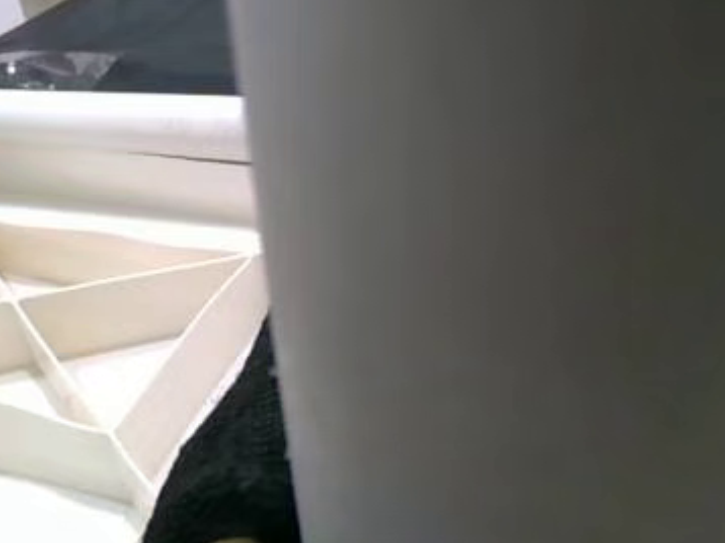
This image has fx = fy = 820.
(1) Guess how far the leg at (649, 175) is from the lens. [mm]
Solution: Looks like 48 mm.
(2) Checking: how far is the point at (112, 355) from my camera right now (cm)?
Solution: About 34.0 cm from the camera.
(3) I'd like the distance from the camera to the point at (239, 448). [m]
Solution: 0.073 m or so.
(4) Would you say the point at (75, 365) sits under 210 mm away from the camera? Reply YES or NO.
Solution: NO.
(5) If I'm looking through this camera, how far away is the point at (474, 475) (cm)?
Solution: It's 6.2 cm away.
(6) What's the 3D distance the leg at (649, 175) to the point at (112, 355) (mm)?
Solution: Estimated: 316 mm.
